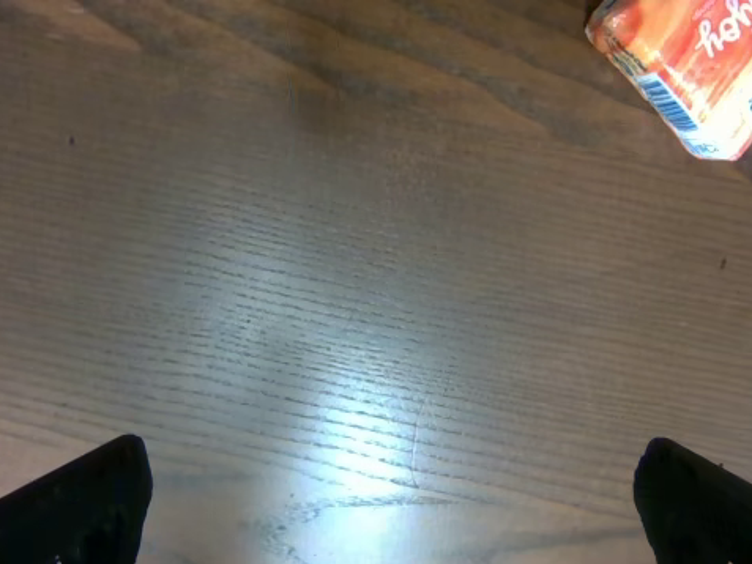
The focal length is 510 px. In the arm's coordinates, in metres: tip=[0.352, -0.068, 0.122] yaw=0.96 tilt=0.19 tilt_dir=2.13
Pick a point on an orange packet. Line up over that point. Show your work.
Orange packet: pixel (721, 60)
Where the gripper would land: (364, 275)
Error right in the picture ≈ 0.122 m
Error up in the picture ≈ 0.085 m
Picture right, in the arm's axes = (cos(yaw), sin(yaw)) = (cos(0.96), sin(0.96)) = (0.574, 0.819)
Picture up, in the arm's axes = (-sin(yaw), cos(yaw)) = (-0.819, 0.574)
Move = error right × picture right + error up × picture up = 0.122 × (0.574, 0.819) + 0.085 × (-0.819, 0.574) = (0.000, 0.149) m
Target = tip + move = (0.352, -0.068) + (0.000, 0.149) = (0.352, 0.081) m
Distance to move = √(0.000² + 0.149²) = 0.149 m
Lined up before the move (within 0.02 m)? 0.149 ≥ 0.02, so no
